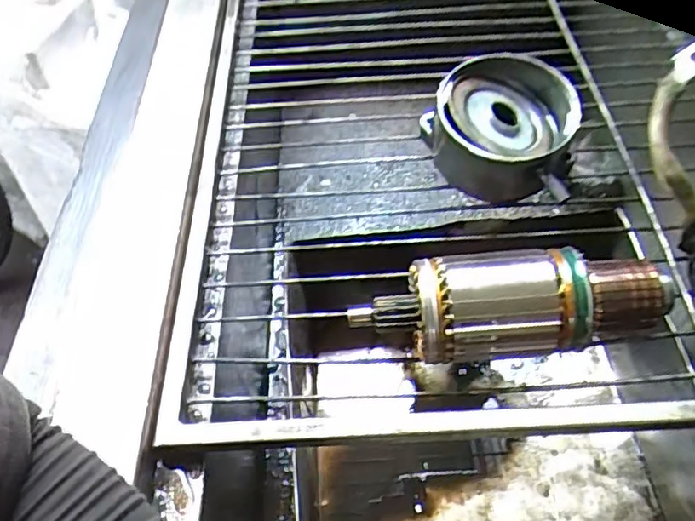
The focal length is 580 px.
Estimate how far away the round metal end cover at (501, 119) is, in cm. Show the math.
Opposite edges: (419, 123), (581, 123)
Real span ≈ 11.0 cm
Span in pixels = 581 − 419 = 162 px
Distance = focal length × real span / span in pixels = 580 × 11.0 / 162 = 39.4 cm
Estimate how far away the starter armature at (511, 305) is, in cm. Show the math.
Opposite edges: (347, 320), (673, 289)
Real span ≈ 17.8 cm
Span in pixels = √((673 − 347)² + (320 − 289)²) = 327 px
Distance = focal length × real span / span in pixels = 580 × 17.8 / 327 = 31.6 cm
